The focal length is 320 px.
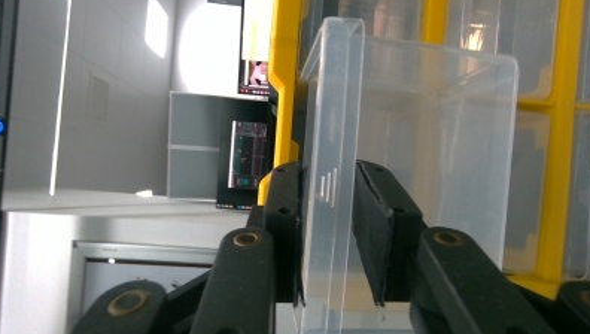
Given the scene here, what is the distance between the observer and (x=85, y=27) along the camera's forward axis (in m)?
2.625

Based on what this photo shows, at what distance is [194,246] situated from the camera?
4.455ft

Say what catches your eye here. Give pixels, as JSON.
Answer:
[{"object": "drawer", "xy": [425, 140]}]

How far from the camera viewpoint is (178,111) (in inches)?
78.77

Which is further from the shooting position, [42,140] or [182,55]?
[182,55]

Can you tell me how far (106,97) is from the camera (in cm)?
285.9

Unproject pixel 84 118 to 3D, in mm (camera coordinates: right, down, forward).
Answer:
(-1729, -397, 2620)

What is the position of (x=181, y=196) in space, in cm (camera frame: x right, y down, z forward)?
(-71.9, 18.4, 202.9)

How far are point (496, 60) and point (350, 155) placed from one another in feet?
0.203

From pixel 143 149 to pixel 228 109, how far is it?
201.9cm

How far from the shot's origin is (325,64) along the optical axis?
9.0 cm

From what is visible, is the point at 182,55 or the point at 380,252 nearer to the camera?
the point at 380,252

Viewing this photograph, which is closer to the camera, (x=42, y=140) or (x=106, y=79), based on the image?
(x=42, y=140)

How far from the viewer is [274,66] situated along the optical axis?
7.78 inches

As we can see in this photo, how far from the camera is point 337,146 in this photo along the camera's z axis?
0.089m

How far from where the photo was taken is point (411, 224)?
7.6 cm

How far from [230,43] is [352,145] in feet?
13.365

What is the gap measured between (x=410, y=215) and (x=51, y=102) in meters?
2.881
